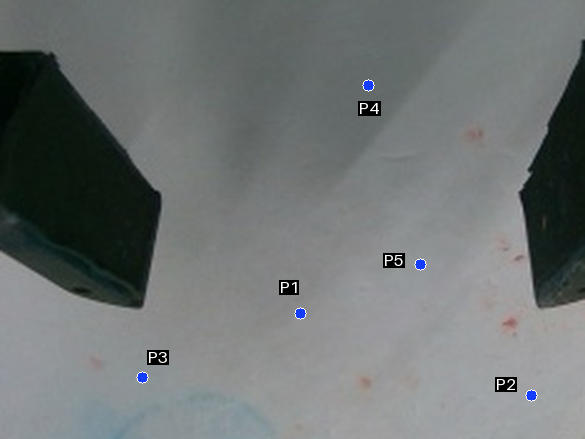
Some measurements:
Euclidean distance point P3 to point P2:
11.6 cm
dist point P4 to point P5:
4.9 cm
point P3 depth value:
14.3 cm
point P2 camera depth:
16.0 cm
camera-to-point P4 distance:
12.3 cm
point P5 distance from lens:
14.0 cm
